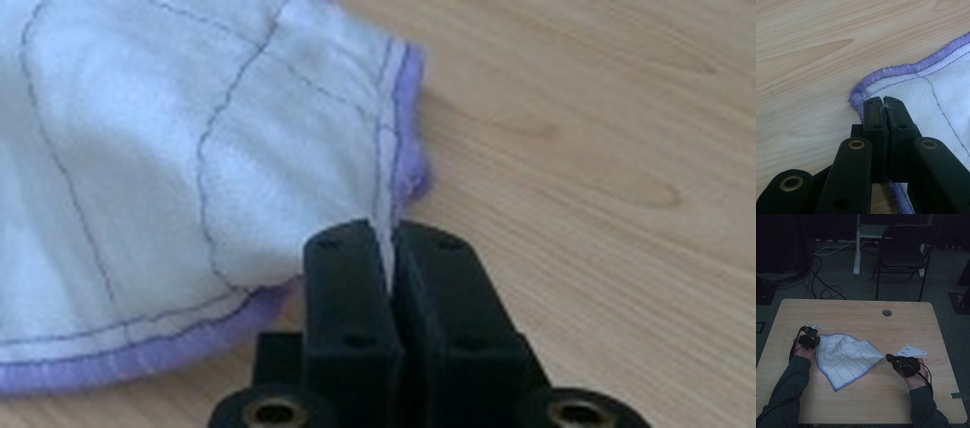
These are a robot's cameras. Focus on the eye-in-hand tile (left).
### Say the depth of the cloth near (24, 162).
189 mm from the camera.

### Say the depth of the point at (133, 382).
188 mm from the camera.

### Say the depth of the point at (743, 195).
243 mm from the camera.

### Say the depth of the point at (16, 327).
187 mm from the camera.

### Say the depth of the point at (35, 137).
184 mm from the camera.

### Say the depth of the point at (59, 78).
177 mm from the camera.

